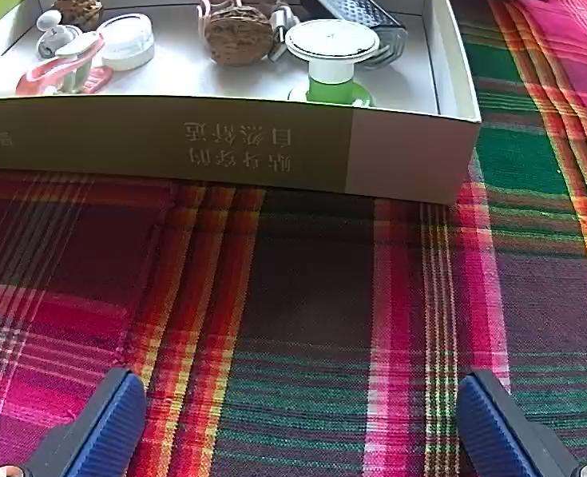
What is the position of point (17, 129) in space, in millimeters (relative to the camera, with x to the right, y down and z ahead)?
(-98, -39, 153)

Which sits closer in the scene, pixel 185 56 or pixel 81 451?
pixel 81 451

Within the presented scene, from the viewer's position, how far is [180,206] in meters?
0.160

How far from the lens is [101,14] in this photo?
9.14 inches

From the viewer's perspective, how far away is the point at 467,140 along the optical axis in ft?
0.443

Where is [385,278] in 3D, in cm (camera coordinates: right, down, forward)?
(2.7, 1.2, 14.2)

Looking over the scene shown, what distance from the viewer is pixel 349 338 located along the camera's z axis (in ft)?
0.426

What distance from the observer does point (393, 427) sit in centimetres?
11.4

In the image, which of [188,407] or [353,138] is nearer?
[188,407]

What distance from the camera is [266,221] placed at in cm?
15.6

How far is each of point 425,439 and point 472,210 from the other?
3.16 inches

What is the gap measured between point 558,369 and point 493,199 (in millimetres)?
65

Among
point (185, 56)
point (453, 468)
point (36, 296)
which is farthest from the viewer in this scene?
point (185, 56)

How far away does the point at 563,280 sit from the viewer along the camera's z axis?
140 mm

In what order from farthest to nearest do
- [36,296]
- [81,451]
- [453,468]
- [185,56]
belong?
1. [185,56]
2. [36,296]
3. [453,468]
4. [81,451]

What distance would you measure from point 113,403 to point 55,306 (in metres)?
0.057

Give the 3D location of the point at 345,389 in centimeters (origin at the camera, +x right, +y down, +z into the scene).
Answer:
(1.3, 3.8, 12.1)

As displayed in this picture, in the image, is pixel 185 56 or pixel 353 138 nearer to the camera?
pixel 353 138

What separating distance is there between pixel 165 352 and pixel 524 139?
0.157 m

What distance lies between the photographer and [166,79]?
0.676 feet

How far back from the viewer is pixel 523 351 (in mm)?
126

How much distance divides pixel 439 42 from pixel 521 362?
0.137 m

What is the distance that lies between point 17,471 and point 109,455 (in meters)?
0.023
